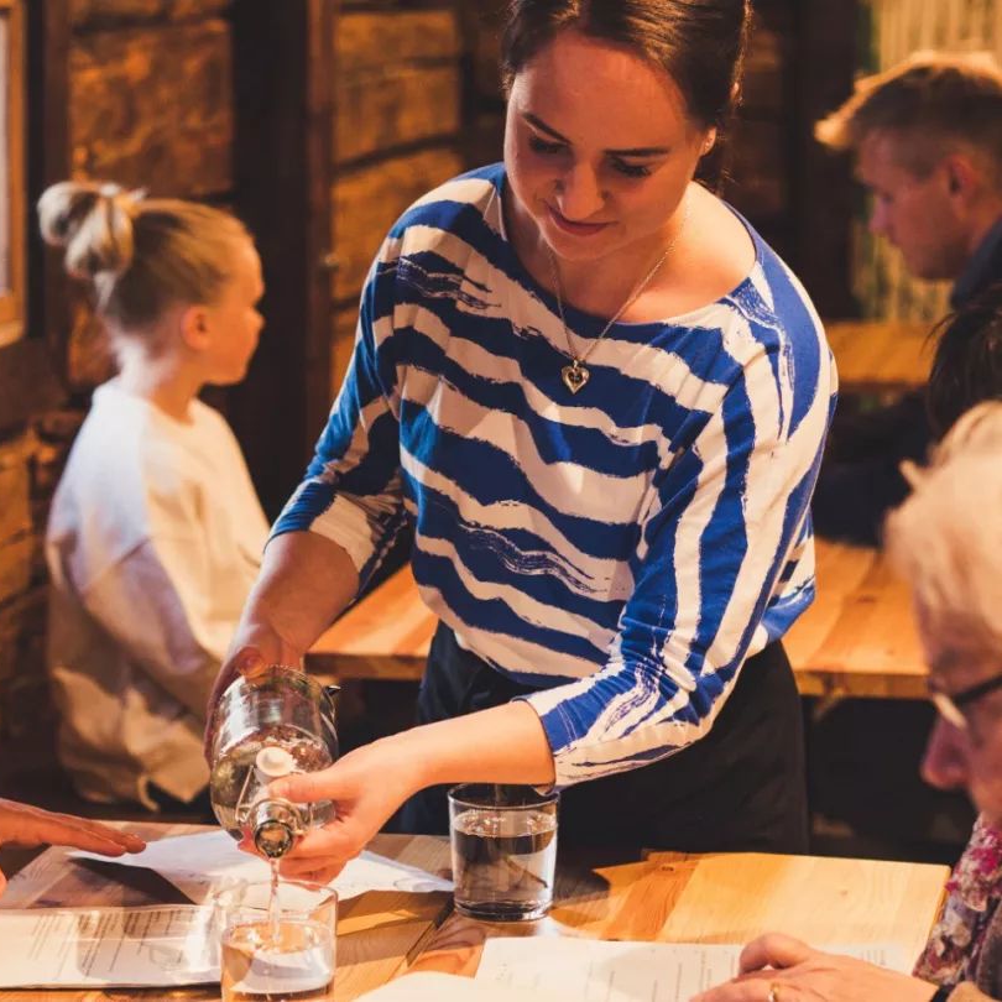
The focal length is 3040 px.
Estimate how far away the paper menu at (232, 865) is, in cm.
223.3
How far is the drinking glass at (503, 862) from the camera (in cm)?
214.5
